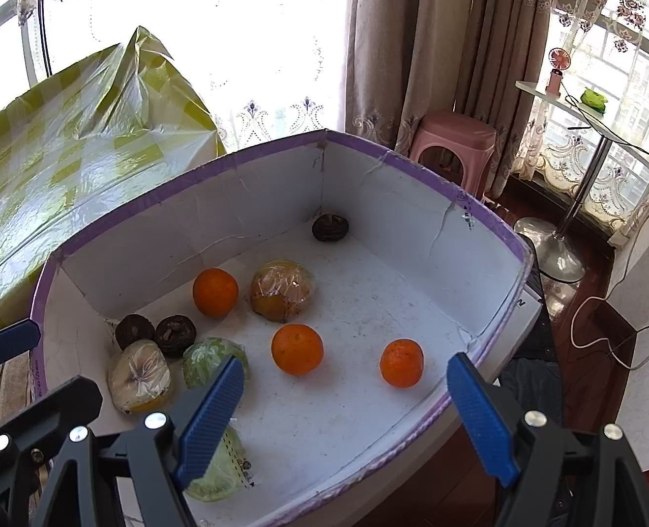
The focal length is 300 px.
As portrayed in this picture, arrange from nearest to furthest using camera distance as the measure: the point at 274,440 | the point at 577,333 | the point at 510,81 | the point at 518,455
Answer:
the point at 518,455 < the point at 274,440 < the point at 577,333 < the point at 510,81

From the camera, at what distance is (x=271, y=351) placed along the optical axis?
0.249 metres

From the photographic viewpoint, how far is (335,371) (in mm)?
238

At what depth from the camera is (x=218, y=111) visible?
0.844 meters

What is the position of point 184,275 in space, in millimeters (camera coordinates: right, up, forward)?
(-148, -11, 294)

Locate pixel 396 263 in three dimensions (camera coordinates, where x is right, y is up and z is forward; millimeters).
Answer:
(75, 1, 308)

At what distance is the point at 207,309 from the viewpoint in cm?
25.4

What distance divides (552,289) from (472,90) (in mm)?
966

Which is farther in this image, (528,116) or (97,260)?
(528,116)

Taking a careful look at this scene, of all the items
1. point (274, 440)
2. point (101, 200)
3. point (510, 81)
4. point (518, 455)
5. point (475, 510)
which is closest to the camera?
point (518, 455)

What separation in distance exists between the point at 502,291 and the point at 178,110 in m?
0.385

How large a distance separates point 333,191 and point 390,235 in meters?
0.086

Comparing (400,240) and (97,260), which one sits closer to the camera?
(97,260)

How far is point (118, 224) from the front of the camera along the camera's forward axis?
0.213m

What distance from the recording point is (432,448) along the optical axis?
0.189 metres

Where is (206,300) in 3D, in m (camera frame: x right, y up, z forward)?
(-0.104, -0.031, 0.251)

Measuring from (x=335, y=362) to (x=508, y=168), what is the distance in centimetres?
139.4

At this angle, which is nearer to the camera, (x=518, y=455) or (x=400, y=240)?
(x=518, y=455)

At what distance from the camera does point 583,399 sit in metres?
0.668

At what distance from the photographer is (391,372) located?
21.1 centimetres

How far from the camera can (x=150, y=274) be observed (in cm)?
26.4

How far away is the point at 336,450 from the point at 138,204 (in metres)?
0.252

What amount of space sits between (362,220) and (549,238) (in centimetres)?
133.9
